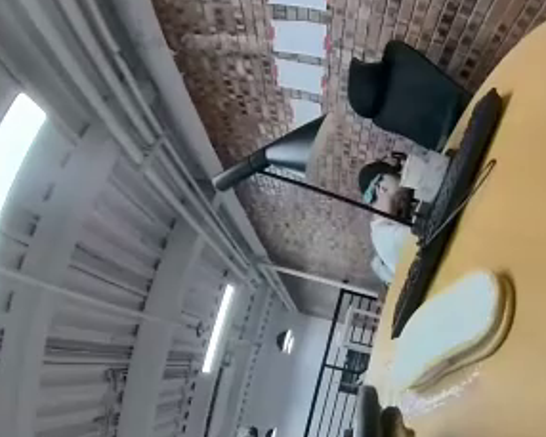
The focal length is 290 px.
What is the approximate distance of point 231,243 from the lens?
4329 mm

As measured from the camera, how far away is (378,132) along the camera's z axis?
6.513 feet

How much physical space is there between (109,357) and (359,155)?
119.89 inches

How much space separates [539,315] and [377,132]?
2041 mm

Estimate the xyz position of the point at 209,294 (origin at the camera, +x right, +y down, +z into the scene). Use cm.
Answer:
(-107.9, 118.7, 480.1)

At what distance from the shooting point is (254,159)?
720 mm

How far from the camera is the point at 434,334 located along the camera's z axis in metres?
0.255

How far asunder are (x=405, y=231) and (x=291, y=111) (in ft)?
4.445

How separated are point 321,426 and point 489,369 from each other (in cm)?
520.1

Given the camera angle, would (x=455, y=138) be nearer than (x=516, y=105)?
No

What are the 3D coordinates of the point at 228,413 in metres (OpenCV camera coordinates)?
(-1.047, 3.397, 4.626)

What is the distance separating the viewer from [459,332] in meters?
0.206

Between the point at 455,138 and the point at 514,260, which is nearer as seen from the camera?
the point at 514,260

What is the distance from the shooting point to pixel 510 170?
0.256 metres

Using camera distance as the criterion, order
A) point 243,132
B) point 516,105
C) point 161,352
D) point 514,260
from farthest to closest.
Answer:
point 161,352 > point 243,132 > point 516,105 > point 514,260

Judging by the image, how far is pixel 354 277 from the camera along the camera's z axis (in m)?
4.741

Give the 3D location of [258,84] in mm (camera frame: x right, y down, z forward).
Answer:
(-126, -903, 2083)

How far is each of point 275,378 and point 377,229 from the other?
14.688 feet

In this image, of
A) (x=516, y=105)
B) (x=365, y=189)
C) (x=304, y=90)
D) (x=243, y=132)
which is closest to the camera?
(x=516, y=105)

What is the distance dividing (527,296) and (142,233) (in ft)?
11.173

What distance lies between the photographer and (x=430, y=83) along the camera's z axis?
1.087 metres

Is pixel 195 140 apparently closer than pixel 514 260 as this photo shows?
No

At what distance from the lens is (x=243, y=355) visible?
5.049m
